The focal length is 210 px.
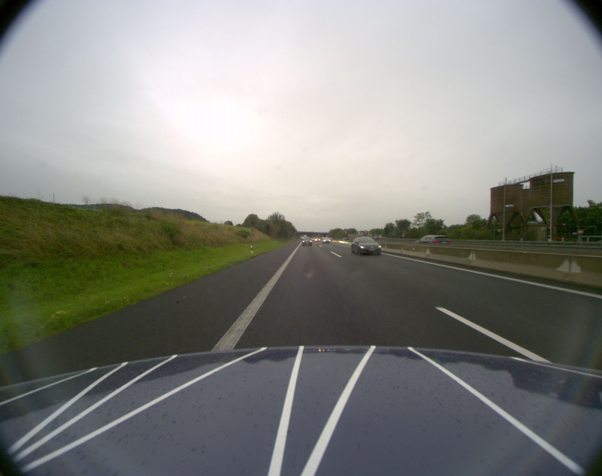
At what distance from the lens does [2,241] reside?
668cm

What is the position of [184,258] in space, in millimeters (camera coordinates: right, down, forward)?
(-7564, 1183, 13613)

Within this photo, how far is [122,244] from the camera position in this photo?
405 inches

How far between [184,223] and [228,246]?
4991 mm

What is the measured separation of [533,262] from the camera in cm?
712

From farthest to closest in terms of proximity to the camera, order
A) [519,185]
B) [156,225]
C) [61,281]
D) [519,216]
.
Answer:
[519,216], [519,185], [156,225], [61,281]

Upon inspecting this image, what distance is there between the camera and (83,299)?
254 inches

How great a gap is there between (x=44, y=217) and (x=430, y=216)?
91.3m

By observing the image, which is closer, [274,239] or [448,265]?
[448,265]

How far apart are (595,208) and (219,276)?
86.3 meters

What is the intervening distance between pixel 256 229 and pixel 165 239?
36.7 m

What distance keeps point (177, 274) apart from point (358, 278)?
27.7ft

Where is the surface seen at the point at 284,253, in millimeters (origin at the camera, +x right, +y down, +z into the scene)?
(-1858, 1395, 22452)

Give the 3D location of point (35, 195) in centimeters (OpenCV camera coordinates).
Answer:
(-1153, -193, 913)

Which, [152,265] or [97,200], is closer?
[152,265]

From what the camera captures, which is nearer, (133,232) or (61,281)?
(61,281)

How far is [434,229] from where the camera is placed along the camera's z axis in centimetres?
7072

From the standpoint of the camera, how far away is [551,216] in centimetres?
4507

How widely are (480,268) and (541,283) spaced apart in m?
2.44

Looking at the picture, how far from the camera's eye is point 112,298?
5.87 m

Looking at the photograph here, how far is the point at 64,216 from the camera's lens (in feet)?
33.2

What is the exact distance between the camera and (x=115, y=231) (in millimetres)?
11512

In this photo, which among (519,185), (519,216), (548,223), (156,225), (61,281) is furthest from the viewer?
(519,216)
